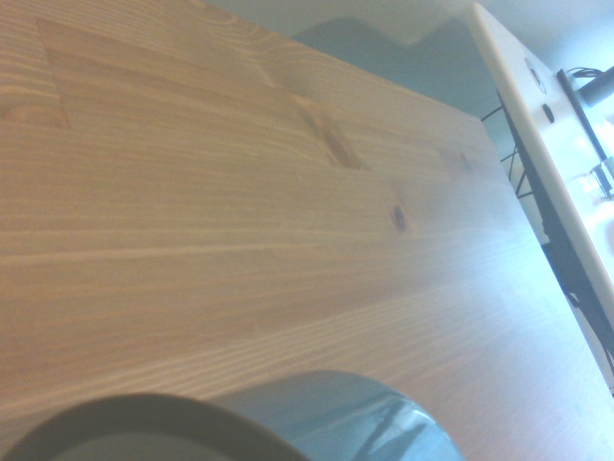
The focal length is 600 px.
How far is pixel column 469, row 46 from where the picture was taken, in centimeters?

Maybe 93.9 centimeters.

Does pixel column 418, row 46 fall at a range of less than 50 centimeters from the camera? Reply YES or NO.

NO

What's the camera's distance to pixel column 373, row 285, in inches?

The depth is 12.1 inches.

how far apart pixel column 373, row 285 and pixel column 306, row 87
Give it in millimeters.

Straight line: 121 millimeters.

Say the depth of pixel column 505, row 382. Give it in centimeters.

38.1 centimeters, roughly.

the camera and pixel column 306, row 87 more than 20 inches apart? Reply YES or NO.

NO

